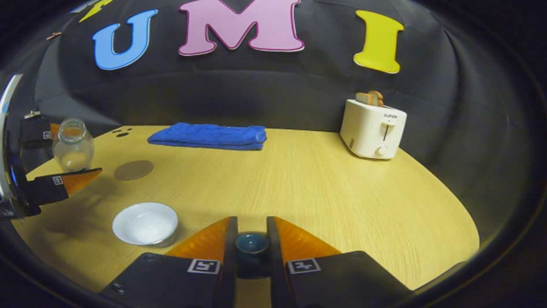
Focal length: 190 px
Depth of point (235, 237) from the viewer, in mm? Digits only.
109

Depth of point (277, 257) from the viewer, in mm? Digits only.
84

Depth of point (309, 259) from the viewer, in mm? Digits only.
76

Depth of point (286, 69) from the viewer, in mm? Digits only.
551

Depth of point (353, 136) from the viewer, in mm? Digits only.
513

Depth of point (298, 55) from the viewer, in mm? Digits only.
519

